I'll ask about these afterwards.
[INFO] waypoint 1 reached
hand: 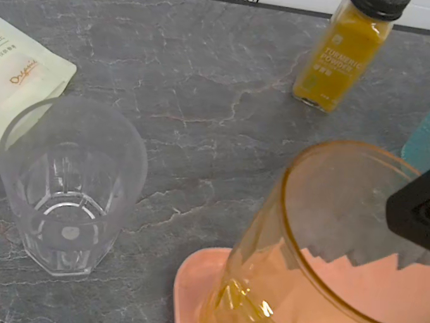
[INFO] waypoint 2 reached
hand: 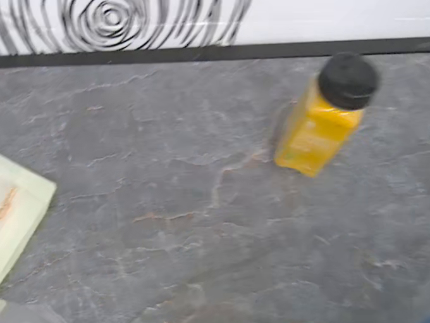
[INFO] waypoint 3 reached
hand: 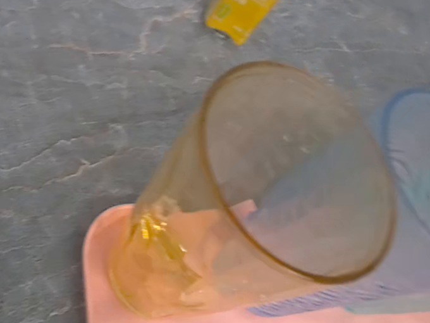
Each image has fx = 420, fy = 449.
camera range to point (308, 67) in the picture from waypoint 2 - 51.4 centimeters
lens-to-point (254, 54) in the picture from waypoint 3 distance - 42.2 centimeters
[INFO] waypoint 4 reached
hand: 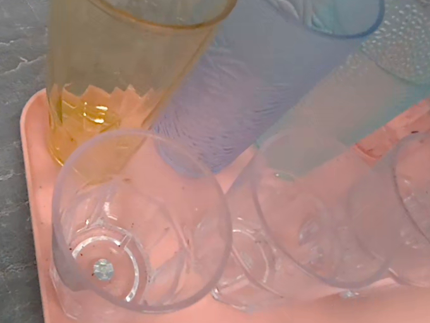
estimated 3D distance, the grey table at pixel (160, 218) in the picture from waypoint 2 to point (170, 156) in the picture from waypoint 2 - 6.3 centimeters
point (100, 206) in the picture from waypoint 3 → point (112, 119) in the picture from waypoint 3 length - 6.7 centimeters
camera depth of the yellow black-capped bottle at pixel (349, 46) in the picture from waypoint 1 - 40.4 centimeters
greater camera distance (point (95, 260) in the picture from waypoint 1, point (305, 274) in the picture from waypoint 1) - Point (95, 260) in the picture from waypoint 1
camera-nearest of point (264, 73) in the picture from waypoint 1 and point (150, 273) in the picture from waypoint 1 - Point (150, 273) in the picture from waypoint 1
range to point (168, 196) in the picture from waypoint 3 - 16.7 centimeters
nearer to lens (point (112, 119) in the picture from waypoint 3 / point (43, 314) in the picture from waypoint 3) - Point (43, 314) in the picture from waypoint 3
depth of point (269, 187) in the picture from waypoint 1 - 38.1 centimeters
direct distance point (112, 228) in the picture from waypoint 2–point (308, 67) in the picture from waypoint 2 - 27.8 centimeters
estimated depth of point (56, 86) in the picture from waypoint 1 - 35.2 centimeters
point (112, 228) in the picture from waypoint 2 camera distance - 37.0 centimeters
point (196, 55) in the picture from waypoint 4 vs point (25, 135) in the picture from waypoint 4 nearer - Point (196, 55) in the picture from waypoint 4
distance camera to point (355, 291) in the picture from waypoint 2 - 39.4 centimeters
